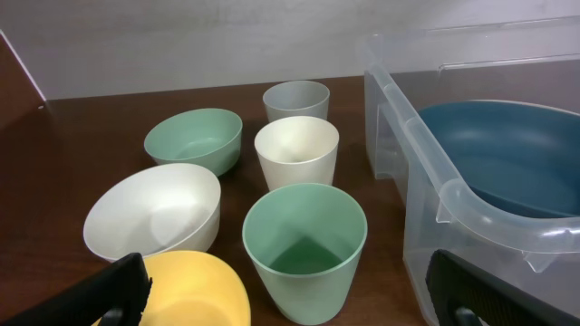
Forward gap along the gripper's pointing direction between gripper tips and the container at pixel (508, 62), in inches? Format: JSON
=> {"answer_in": 10.4}
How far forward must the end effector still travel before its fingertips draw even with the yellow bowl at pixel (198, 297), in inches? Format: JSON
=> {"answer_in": 3.6}
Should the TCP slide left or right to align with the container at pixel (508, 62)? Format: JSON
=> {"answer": "right"}
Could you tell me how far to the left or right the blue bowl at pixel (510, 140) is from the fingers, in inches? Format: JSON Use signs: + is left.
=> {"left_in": -9.7}
